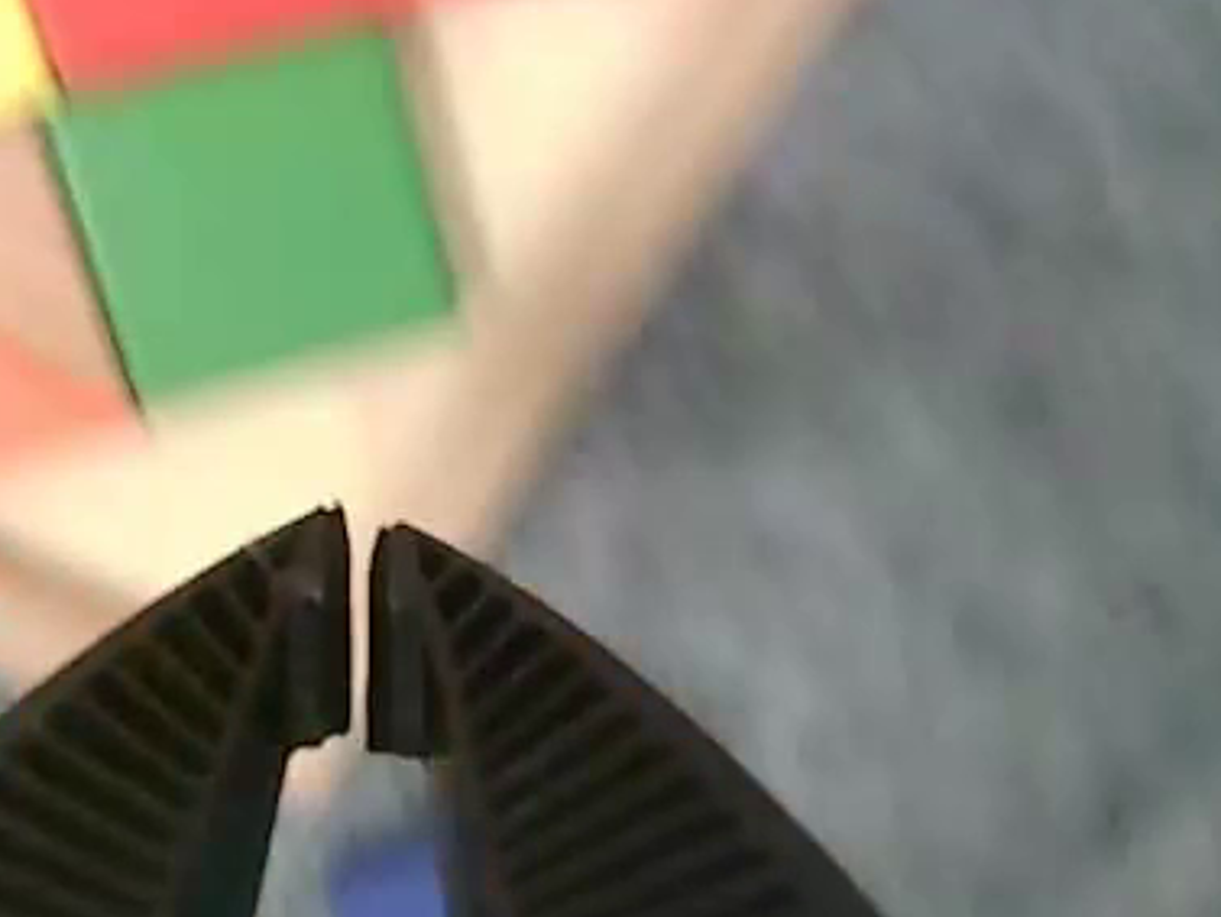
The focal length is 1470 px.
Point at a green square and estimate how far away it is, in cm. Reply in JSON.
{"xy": [260, 205], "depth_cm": 15.2}
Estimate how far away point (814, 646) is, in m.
0.18
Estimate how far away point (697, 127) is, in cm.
15.3
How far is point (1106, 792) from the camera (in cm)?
18.3
